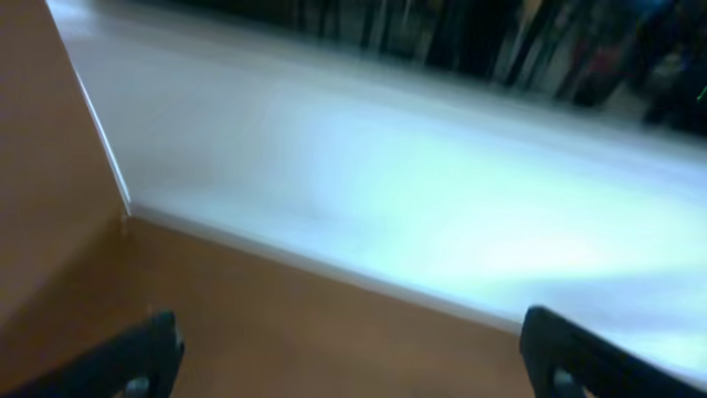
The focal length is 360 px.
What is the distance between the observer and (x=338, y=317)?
0.634 m

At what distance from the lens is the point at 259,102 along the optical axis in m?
0.494

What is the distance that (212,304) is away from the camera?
2.026 feet

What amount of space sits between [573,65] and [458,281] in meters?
0.373

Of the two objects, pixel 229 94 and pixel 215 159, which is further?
pixel 215 159

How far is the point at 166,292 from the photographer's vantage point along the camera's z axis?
622 mm

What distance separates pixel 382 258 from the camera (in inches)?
25.13

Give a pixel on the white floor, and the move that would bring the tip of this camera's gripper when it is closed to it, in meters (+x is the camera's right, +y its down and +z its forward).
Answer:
(441, 189), offset (0.122, -0.048, 0.411)

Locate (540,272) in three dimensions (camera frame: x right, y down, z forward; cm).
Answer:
(29.2, 11.4, 56.1)

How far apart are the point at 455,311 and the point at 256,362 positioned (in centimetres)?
36.5

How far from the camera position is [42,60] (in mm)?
505

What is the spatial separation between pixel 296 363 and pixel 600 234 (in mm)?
485

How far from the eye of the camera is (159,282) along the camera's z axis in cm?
63.3

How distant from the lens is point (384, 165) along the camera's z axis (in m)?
0.505

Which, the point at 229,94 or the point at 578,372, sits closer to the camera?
the point at 578,372

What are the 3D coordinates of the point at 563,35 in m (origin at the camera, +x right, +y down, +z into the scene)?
(0.281, -0.220, 0.477)

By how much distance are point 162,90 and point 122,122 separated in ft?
0.421

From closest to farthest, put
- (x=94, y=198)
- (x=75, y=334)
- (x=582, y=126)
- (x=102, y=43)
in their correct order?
(x=582, y=126), (x=102, y=43), (x=75, y=334), (x=94, y=198)
